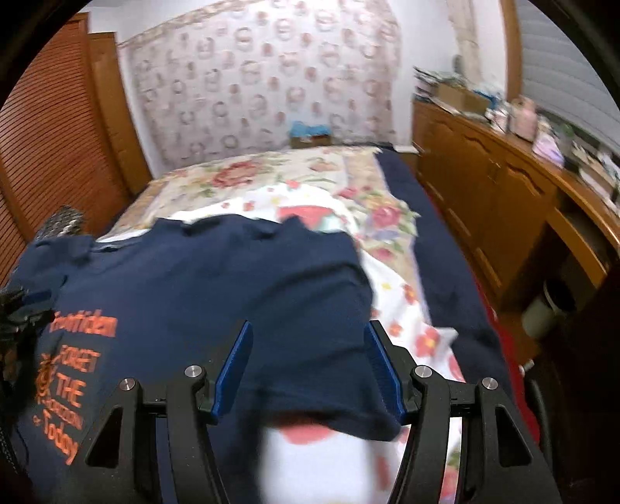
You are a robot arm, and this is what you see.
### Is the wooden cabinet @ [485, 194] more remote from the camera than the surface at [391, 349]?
yes

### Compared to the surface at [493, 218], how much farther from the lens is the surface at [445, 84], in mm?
178 mm

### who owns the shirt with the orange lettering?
Can't tell from the photo.

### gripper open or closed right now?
It's open, with a wide gap between the two fingers.

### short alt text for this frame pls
Gripper over a navy shirt in a bedroom

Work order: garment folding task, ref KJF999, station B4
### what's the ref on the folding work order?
The work order ref is KJF999.

